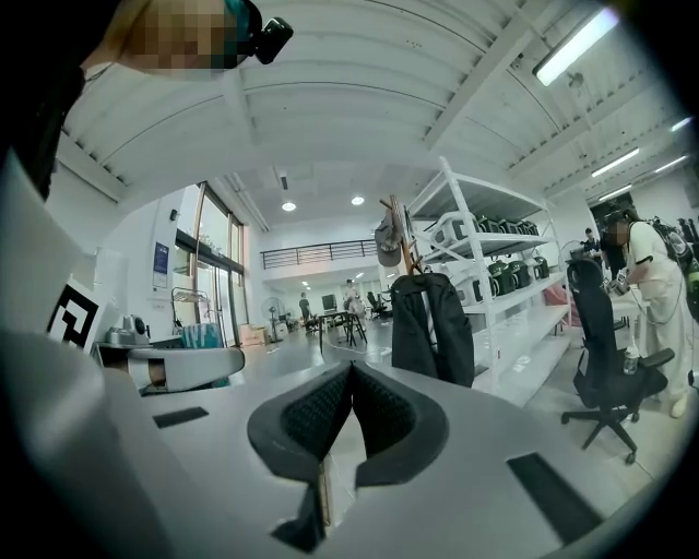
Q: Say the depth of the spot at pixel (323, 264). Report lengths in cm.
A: 587.7 cm
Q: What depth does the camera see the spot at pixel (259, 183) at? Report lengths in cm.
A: 403.6 cm
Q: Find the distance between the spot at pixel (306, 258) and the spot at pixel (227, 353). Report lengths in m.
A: 5.943 m
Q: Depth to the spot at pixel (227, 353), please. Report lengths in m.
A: 0.118 m
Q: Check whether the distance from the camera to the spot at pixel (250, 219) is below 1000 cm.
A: Yes
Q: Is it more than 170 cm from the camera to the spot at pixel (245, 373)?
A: Yes
